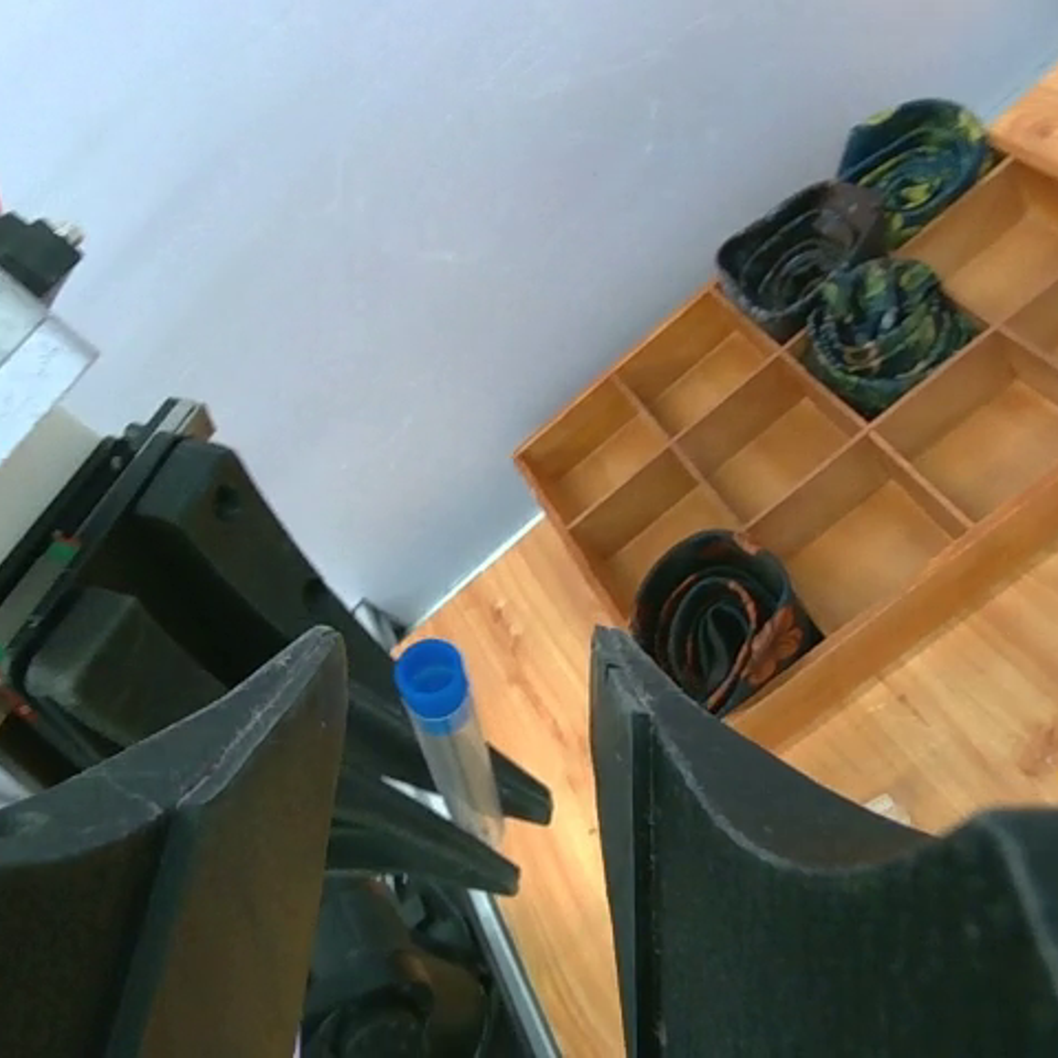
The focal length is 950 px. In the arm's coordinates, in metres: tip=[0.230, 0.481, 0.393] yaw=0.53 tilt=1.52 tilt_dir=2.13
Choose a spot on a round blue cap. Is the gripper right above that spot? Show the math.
Round blue cap: pixel (433, 682)
Spot straight below the gripper: (960, 1013)
Offset right in the picture ~ -0.020 m
Offset up in the picture ~ 0.009 m
Picture right, in the arm's axes = (cos(yaw), sin(yaw)) = (cos(0.53), sin(0.53)) = (0.863, 0.506)
Picture up, in the arm's axes = (-sin(yaw), cos(yaw)) = (-0.506, 0.863)
Move = offset right * picture right + offset up * picture up = -0.020 * (0.863, 0.506) + 0.009 * (-0.506, 0.863) = (-0.022, -0.002) m
Goal = tip + move = (0.230, 0.481) + (-0.022, -0.002) = (0.208, 0.479) m
Distance to move = sqrt((-0.022)**2 + (-0.002)**2) = 0.022 m
Lined up (within 0.02 m)? 0.022 >= 0.02, so no
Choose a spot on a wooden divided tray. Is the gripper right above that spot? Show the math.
Wooden divided tray: pixel (907, 505)
Spot straight below the gripper: (960, 1013)
Offset right in the picture ~ 0.041 m (as if seen from straight overhead; perspective puts the point's pixel left of the landing spot)
Offset up in the picture ~ 0.246 m
Picture right, in the arm's axes = (cos(yaw), sin(yaw)) = (cos(0.53), sin(0.53)) = (0.863, 0.506)
Picture up, in the arm's axes = (-sin(yaw), cos(yaw)) = (-0.506, 0.863)
Move = offset right * picture right + offset up * picture up = 0.041 * (0.863, 0.506) + 0.246 * (-0.506, 0.863) = (-0.089, 0.233) m
Goal = tip + move = (0.230, 0.481) + (-0.089, 0.233) = (0.141, 0.714) m
Distance to move = sqrt((-0.089)**2 + 0.233**2) = 0.249 m
Lined up (within 0.02 m)? 0.249 >= 0.02, so no
